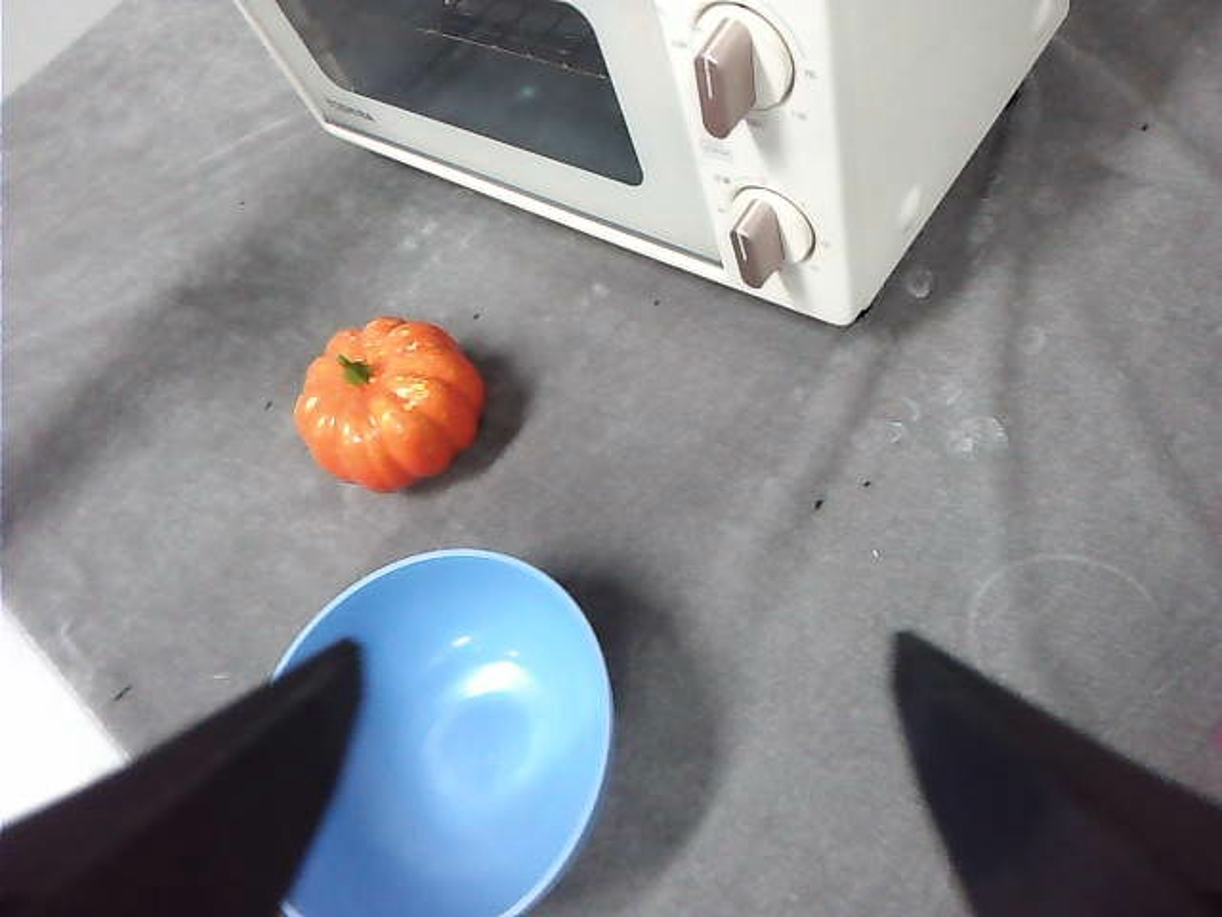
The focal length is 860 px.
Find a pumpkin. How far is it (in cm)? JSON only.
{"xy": [388, 409], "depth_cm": 37.7}
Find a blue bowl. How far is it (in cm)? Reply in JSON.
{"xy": [461, 812], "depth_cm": 32.9}
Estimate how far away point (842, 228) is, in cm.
31.6
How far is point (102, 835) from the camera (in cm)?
7.4
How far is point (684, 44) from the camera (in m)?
0.28
